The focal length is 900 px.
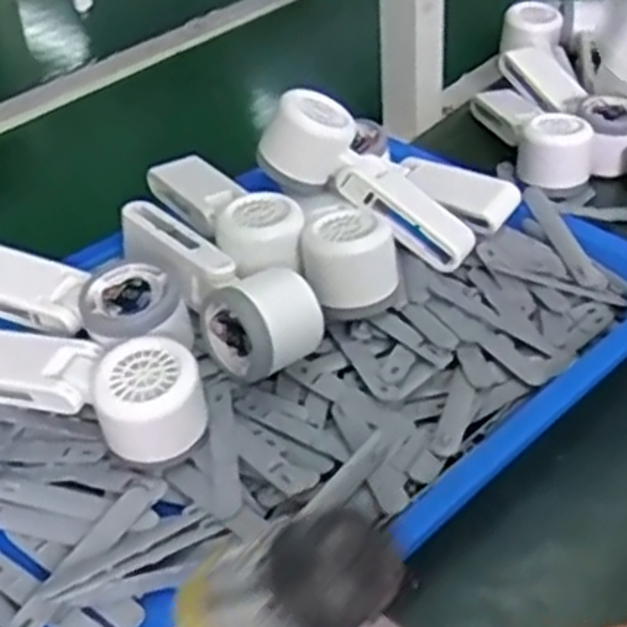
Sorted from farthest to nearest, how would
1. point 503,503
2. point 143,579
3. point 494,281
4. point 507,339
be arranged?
point 494,281 → point 507,339 → point 503,503 → point 143,579

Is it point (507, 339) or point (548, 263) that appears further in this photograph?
point (548, 263)

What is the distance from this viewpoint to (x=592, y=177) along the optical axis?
0.750 m

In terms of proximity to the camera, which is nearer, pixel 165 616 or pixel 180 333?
pixel 165 616

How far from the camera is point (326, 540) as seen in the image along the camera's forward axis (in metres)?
0.171

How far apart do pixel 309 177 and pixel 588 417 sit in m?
0.249

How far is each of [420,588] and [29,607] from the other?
192 mm

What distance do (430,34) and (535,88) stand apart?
10.9 centimetres

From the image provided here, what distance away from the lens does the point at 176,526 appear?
1.580 feet

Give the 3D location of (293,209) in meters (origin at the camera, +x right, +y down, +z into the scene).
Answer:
(-0.013, -0.068, 0.587)

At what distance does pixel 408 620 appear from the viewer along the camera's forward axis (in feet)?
1.470

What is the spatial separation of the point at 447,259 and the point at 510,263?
0.154 feet

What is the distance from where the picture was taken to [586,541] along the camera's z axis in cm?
47.2

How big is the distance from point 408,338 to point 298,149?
0.157 m

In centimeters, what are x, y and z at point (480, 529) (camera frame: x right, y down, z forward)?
(8.9, 11.5, 48.3)

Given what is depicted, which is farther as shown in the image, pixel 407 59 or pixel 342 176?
pixel 407 59

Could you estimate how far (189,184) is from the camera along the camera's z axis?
0.644 metres

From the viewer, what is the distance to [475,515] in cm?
49.0

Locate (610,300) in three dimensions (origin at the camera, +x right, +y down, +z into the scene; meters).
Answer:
(0.200, -0.009, 0.598)

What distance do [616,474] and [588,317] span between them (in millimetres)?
119

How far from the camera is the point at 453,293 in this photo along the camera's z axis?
61.3 cm

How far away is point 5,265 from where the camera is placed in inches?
22.75

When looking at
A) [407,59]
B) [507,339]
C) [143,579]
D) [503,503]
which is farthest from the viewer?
[407,59]
